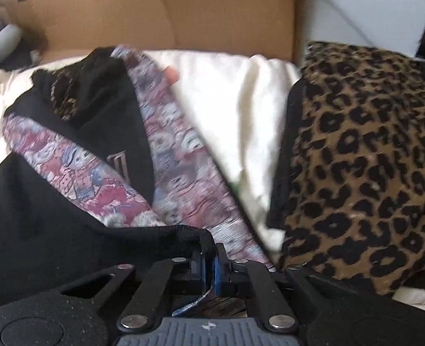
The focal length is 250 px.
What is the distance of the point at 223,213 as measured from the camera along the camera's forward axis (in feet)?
0.781

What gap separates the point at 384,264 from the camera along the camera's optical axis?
16.7 centimetres

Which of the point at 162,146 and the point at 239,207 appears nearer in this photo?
the point at 239,207

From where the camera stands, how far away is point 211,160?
0.276 meters

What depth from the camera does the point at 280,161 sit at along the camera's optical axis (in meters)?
0.273

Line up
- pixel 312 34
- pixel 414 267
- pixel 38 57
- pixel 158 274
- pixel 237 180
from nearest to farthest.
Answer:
pixel 158 274 < pixel 414 267 < pixel 237 180 < pixel 312 34 < pixel 38 57

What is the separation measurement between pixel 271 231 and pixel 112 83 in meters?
0.343

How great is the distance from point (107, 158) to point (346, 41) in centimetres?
38.8

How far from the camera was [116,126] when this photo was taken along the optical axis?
32.3 cm

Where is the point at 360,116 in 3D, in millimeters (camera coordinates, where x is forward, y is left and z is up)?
(210, -143, 57)

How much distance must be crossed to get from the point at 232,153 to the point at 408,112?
219 millimetres

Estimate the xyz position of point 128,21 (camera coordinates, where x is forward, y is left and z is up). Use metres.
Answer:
(0.451, 0.181, 0.331)

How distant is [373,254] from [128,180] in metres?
0.259

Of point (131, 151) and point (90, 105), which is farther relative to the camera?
point (90, 105)

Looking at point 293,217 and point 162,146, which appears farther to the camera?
point 162,146

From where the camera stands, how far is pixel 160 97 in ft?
1.118

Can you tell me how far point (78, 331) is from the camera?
48mm

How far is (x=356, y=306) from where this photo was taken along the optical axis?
58 mm

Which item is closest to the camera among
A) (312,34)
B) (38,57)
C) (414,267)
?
(414,267)

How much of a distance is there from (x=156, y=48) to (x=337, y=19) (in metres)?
0.361

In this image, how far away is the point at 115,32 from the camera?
1.610ft

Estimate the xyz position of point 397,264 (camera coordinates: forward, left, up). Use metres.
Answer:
(0.162, -0.160, -0.075)

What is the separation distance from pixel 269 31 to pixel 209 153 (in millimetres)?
237
